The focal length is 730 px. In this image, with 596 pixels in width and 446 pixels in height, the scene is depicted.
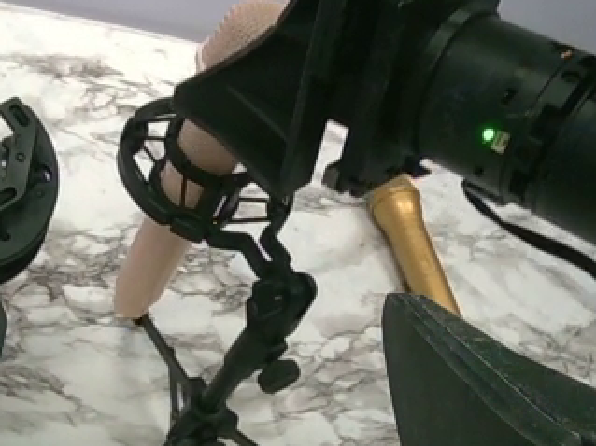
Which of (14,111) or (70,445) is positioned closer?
(14,111)

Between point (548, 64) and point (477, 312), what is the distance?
1.618ft

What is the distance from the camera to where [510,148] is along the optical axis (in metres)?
0.244

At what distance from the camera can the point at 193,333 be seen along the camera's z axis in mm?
541

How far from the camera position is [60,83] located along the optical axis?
2.141 ft

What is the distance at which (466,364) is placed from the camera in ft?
0.348

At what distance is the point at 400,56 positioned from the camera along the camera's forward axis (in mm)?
252

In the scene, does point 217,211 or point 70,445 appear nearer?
point 217,211

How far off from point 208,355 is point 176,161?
9.23 inches

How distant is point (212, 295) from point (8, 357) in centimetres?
16.8

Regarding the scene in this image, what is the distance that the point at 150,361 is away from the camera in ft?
1.669

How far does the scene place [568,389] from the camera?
0.097 metres

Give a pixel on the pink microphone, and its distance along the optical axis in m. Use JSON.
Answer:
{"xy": [156, 265], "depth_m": 0.409}

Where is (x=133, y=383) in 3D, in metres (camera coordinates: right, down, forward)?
(-0.113, 0.110, 0.492)

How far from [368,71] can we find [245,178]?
0.123m

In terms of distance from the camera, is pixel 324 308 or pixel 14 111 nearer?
pixel 14 111

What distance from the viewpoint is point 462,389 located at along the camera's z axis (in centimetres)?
10.5

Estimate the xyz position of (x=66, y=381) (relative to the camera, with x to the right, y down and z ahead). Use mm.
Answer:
(-153, 105, 470)
